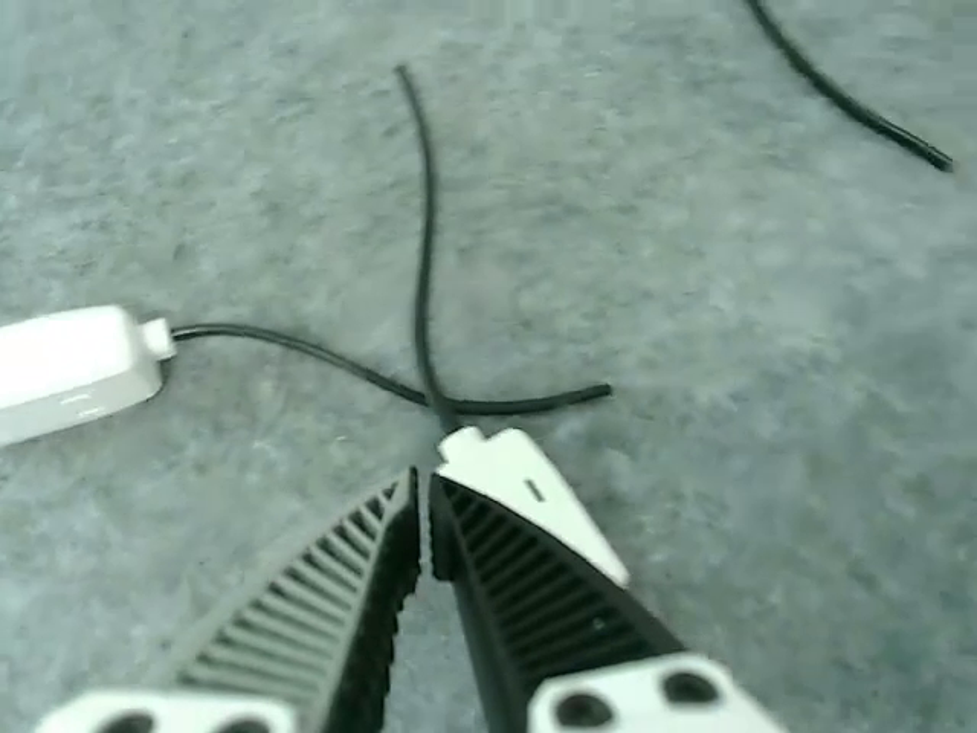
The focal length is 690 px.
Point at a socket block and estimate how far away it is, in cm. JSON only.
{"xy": [77, 368], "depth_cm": 17.5}
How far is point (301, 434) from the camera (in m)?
0.199
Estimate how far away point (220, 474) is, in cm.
19.4
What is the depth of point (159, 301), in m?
0.212
